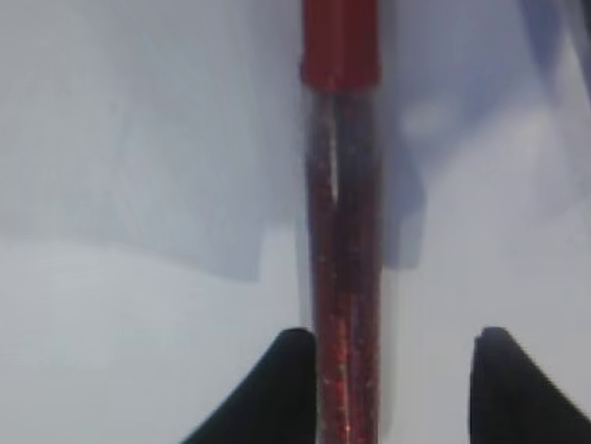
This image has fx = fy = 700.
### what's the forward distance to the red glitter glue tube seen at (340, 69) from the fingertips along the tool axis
1.3 cm.

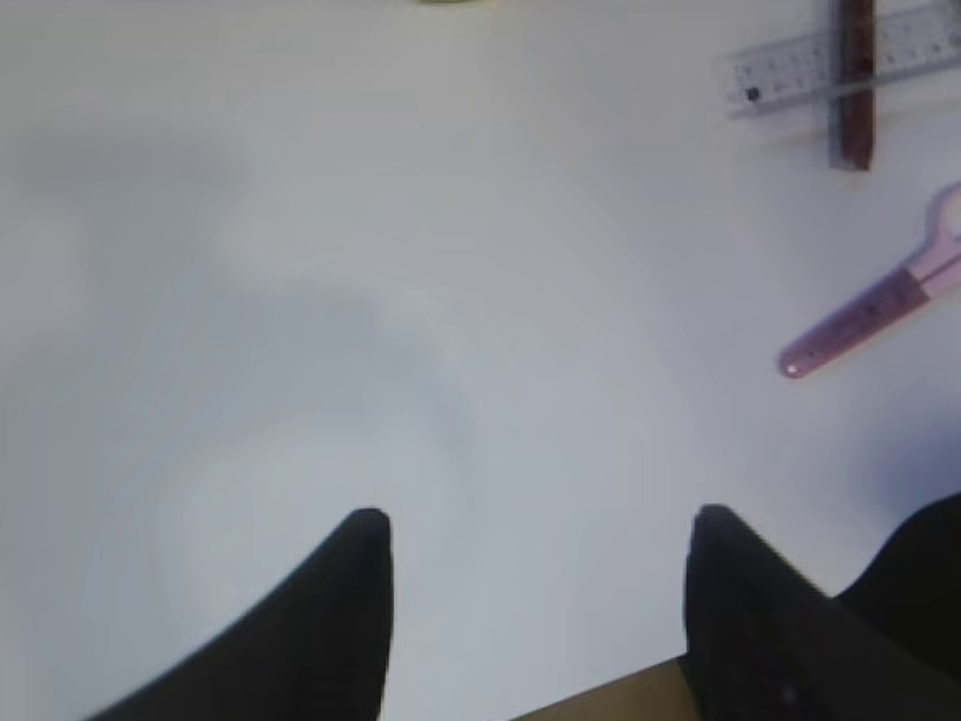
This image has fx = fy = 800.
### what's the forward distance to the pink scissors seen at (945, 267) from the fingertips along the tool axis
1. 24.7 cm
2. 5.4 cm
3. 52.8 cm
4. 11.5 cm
1

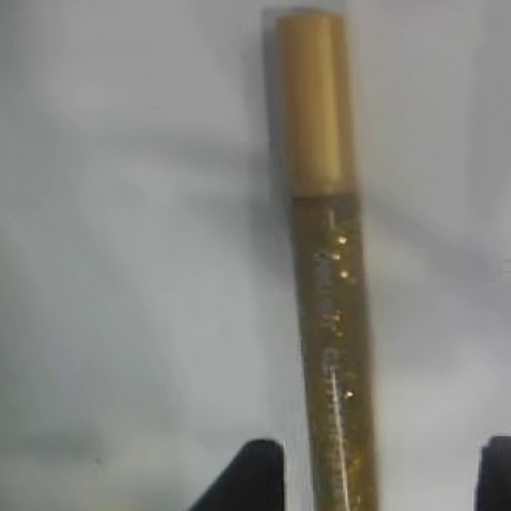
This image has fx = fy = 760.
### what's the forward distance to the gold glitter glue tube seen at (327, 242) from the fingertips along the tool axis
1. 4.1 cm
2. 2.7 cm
1

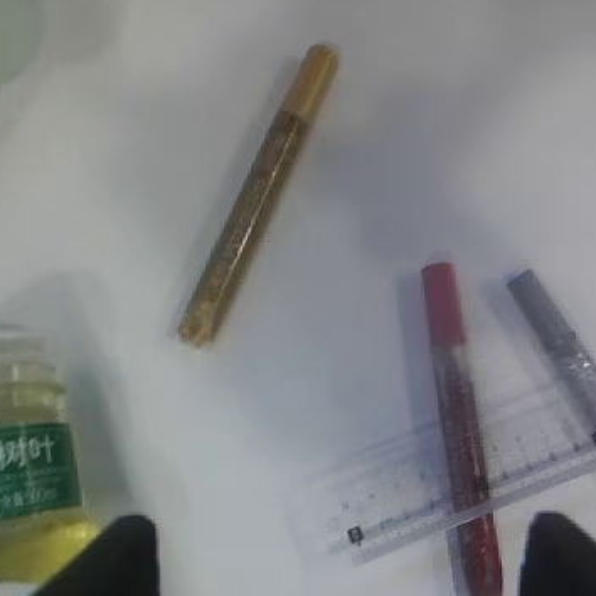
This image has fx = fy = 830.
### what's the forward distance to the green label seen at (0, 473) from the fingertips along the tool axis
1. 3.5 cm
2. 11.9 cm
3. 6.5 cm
2

